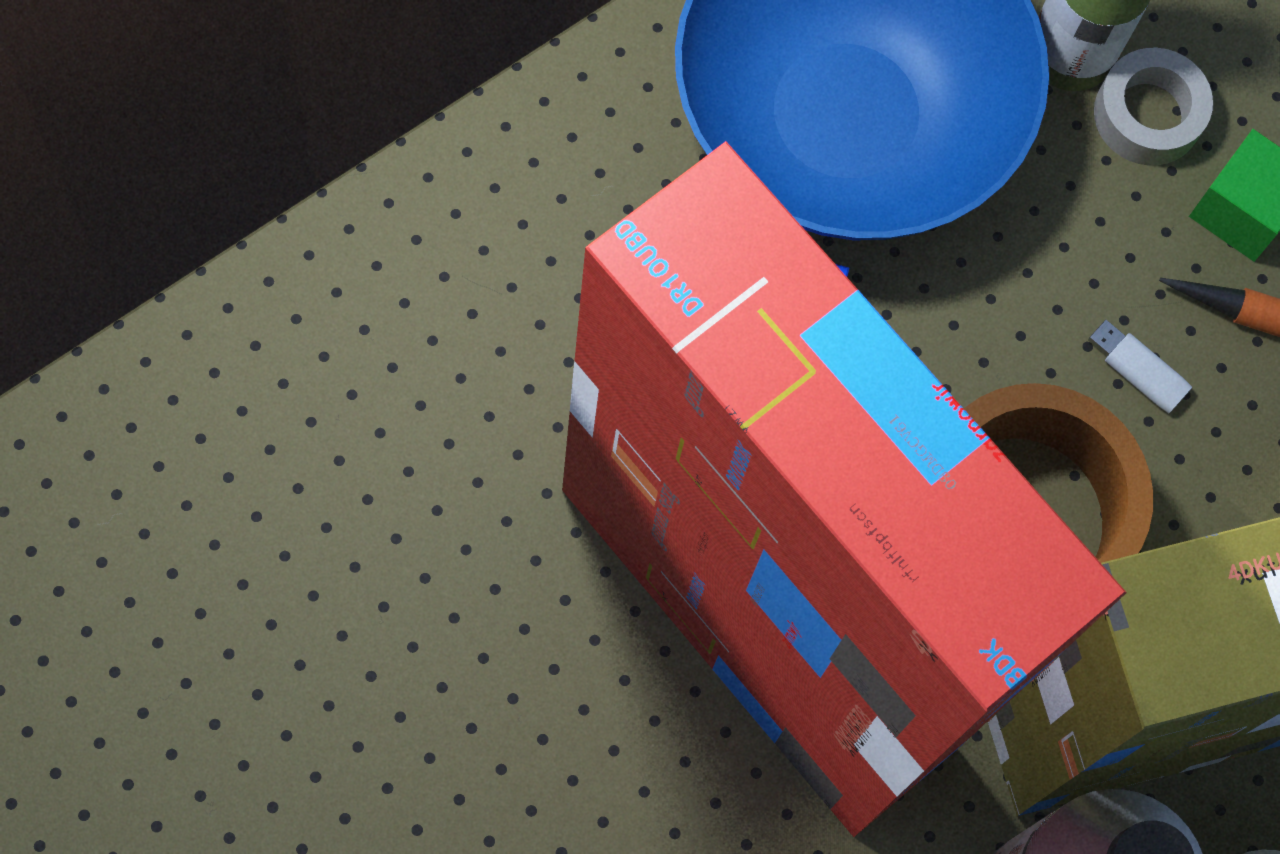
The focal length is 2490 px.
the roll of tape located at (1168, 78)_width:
5.1 centimetres
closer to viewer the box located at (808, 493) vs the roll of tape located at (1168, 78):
The box
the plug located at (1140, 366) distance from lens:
113.1 centimetres
